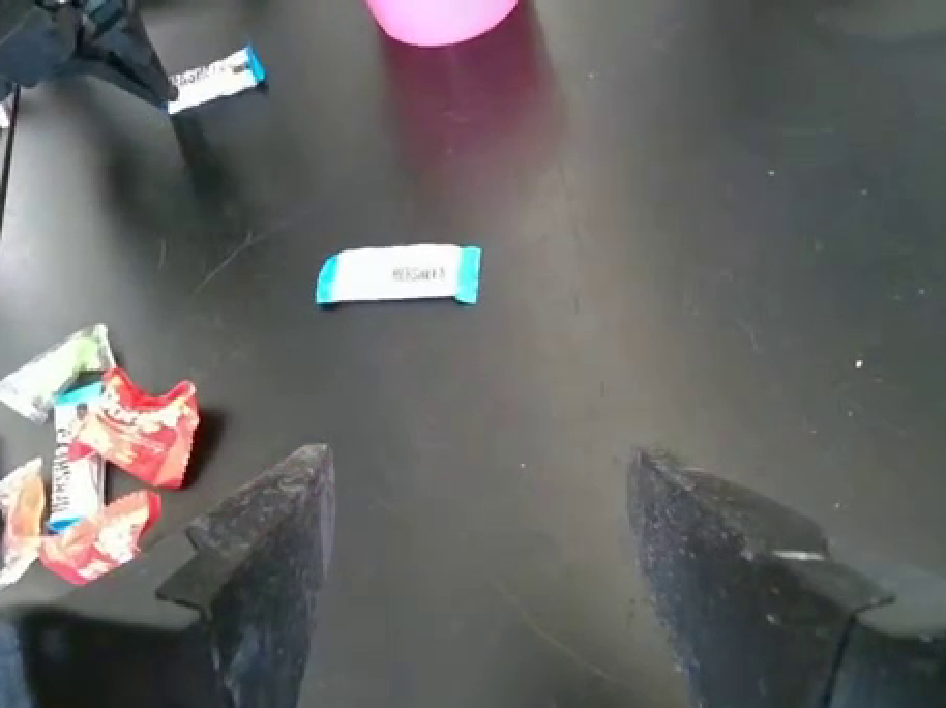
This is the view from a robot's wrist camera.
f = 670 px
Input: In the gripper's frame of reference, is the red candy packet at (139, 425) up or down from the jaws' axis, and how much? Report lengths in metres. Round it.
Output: down: 0.10 m
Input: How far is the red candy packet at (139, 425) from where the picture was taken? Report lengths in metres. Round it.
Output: approximately 0.36 m
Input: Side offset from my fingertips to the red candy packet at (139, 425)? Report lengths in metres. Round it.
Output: left: 0.16 m
